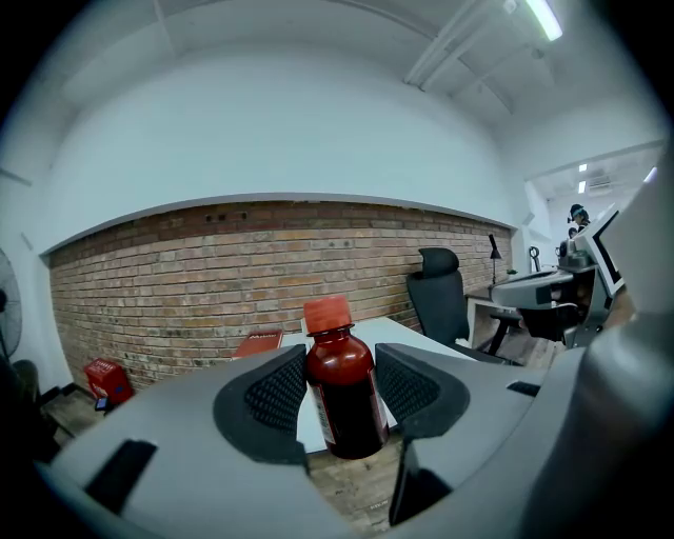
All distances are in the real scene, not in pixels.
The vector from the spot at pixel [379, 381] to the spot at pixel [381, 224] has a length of nine hundred twenty-four millimetres.
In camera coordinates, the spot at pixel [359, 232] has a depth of eight hundred seventy-two millimetres.
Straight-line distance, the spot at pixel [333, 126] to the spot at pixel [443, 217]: nine hundred ninety-five millimetres.
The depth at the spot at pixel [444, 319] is seven hundred seventy-nine millimetres.
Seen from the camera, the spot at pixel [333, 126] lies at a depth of six hundred seventy-five millimetres.
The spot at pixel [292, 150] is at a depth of six hundred twenty-four millimetres.
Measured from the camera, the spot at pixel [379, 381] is eighty-two millimetres away.
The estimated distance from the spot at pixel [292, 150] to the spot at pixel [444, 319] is one thousand one hundred eighty-four millimetres.
